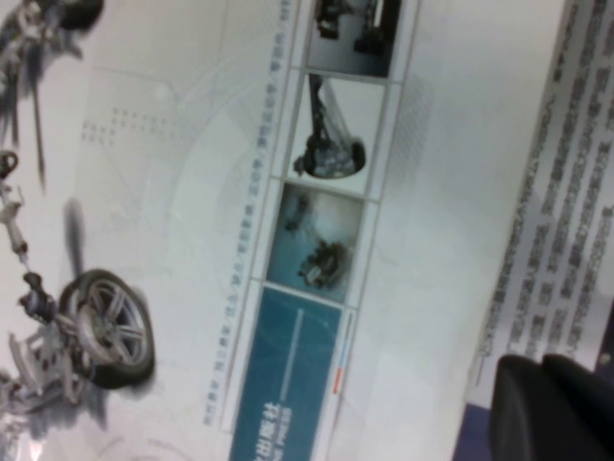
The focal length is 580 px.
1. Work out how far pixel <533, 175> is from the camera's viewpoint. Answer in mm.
About 143 millimetres.
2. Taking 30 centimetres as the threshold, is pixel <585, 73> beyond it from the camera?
No.
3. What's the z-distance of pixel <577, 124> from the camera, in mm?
About 139 millimetres.
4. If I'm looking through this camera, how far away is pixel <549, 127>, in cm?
About 14.1 centimetres.
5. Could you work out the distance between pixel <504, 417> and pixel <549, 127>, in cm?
About 7.1 centimetres.
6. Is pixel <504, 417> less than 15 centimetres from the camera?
Yes.
